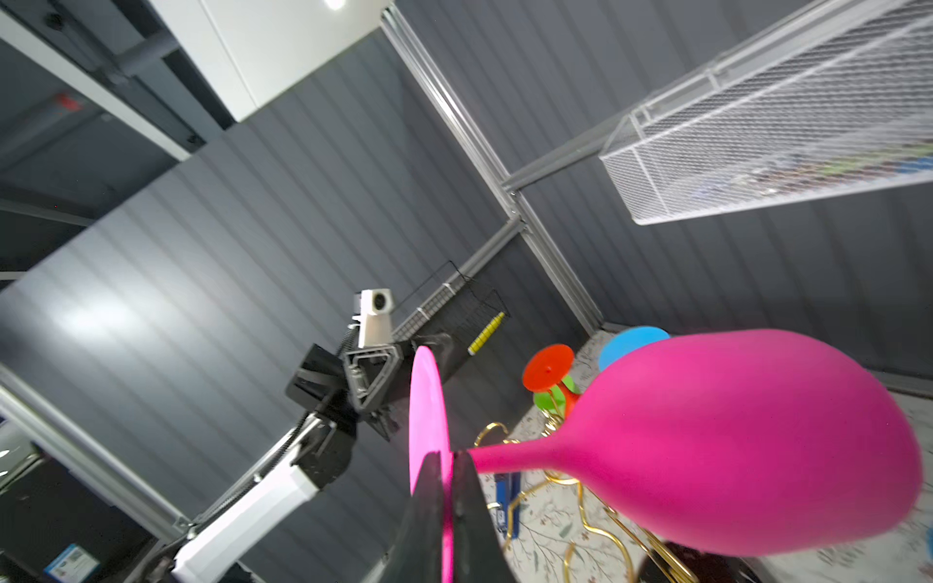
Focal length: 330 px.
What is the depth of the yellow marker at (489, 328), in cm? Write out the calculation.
True span ≈ 11.9 cm
Edges: (469, 353), (503, 312)
Span in pixels = sqrt((503 - 469)^2 + (353 - 312)^2) = 53 px
Depth = focal length * true span / span in pixels = 330 * 11.9 / 53 = 74.1 cm
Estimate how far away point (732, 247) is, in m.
0.52
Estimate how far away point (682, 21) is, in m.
0.38
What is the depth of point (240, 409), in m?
0.71
